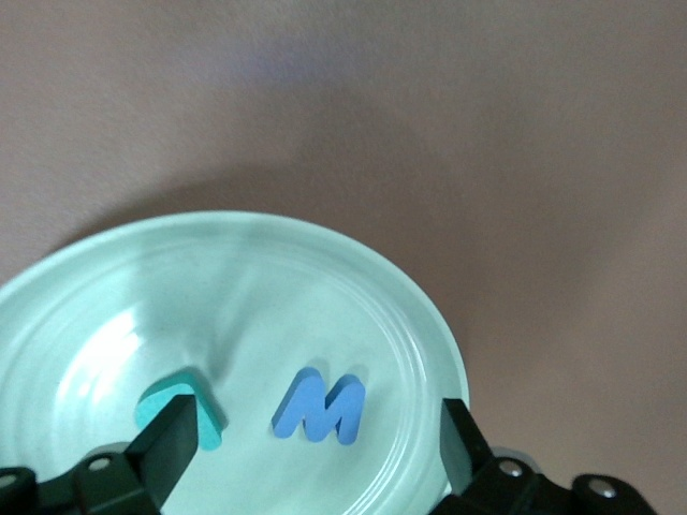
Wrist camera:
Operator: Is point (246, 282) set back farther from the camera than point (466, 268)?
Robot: Nope
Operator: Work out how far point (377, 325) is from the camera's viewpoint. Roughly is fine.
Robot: Roughly 18 centimetres
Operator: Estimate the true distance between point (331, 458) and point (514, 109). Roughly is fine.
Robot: Roughly 18 centimetres
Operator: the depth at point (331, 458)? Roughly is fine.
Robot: Roughly 19 centimetres
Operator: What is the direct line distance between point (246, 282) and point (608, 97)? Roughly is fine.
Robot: Roughly 18 centimetres
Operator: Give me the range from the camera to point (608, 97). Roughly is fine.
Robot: Roughly 18 centimetres
